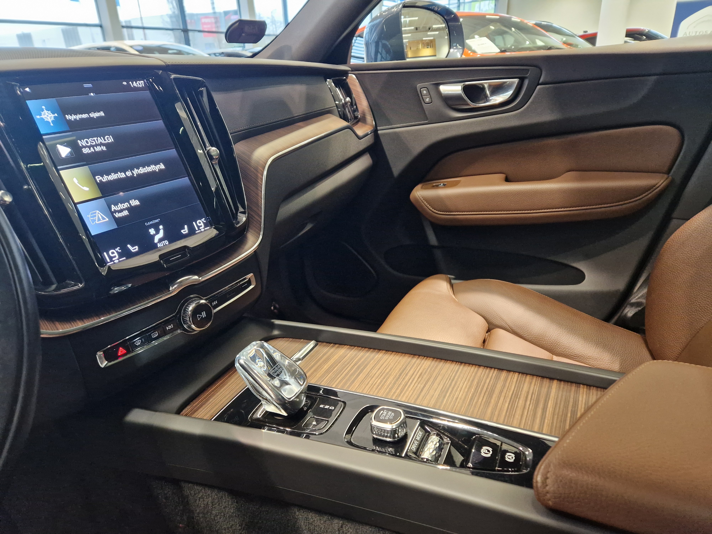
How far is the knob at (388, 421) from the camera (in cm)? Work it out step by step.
Edges: (370, 423), (406, 423)
Actual span ≈ 3.2 cm
Span in the image = 406 - 370 = 36 px
Focal length ≈ 470 px
Depth = focal length * actual span / span in the image = 470 * 3.2 / 36 = 41.8 cm
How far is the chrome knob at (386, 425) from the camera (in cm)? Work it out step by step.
Edges: (370, 423), (406, 423)
Actual span ≈ 3.2 cm
Span in the image = 406 - 370 = 36 px
Depth = focal length * actual span / span in the image = 470 * 3.2 / 36 = 41.8 cm
